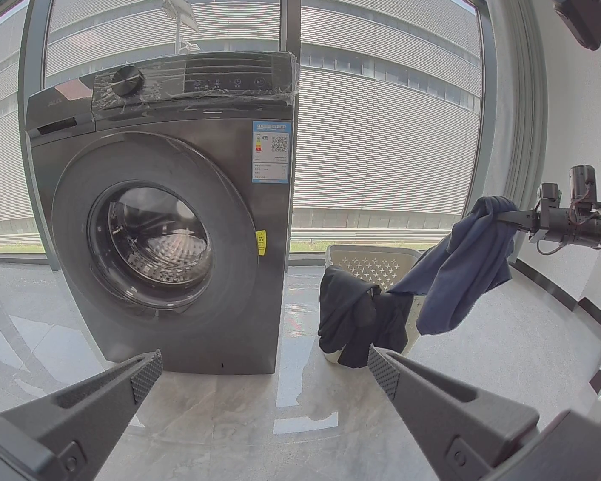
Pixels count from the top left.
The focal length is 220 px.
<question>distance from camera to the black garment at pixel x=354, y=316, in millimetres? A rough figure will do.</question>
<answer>553mm</answer>
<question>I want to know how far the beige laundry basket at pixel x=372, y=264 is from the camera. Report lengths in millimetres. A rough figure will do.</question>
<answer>844mm</answer>
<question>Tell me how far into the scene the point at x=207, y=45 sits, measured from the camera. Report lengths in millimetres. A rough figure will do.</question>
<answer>792mm</answer>
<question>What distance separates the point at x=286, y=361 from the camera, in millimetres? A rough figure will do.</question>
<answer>716mm</answer>
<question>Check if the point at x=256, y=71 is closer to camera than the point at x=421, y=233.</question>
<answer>yes</answer>
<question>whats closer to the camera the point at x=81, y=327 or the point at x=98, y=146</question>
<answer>the point at x=98, y=146</answer>
